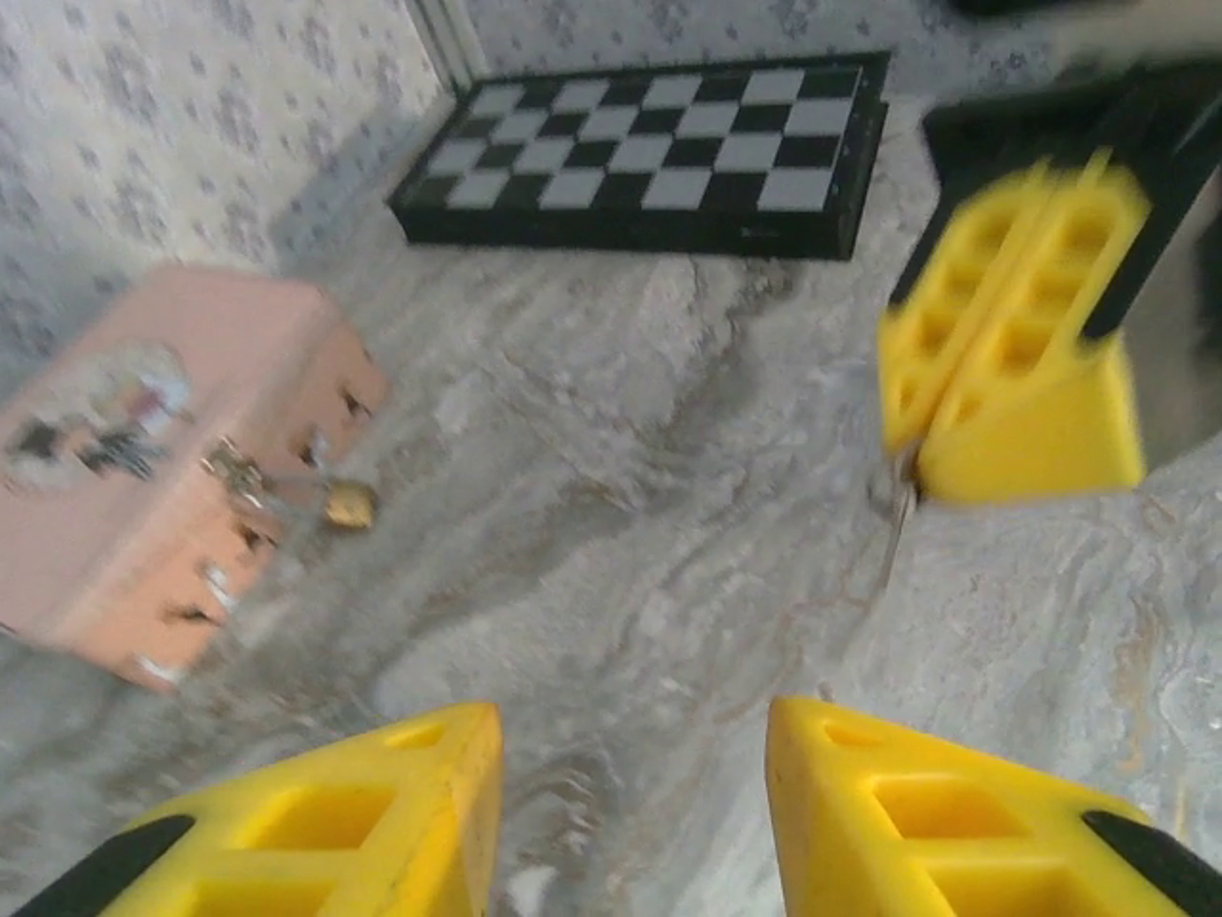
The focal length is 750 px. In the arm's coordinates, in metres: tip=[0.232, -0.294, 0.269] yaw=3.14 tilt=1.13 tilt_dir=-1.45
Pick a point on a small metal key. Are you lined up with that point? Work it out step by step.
Small metal key: at (350, 501)
Going straight down, the gripper lands: below the picture
Error right in the picture ≈ -0.228 m
Error up in the picture ≈ 0.227 m
Picture right, in the arm's axes = (cos(yaw), sin(yaw)) = (cos(3.14), sin(3.14)) = (-1.000, 0.002)
Picture up, in the arm's axes = (-sin(yaw), cos(yaw)) = (-0.002, -1.000)
Move = error right × picture right + error up × picture up = -0.228 × (-1.000, 0.002) + 0.227 × (-0.002, -1.000) = (0.228, -0.227) m
New position = tip + move = (0.232, -0.294) + (0.228, -0.227) = (0.460, -0.521) m
Distance to move = √(0.228² + (-0.227)²) = 0.322 m
Lined up (within 0.02 m)? 0.322 ≥ 0.02, so no
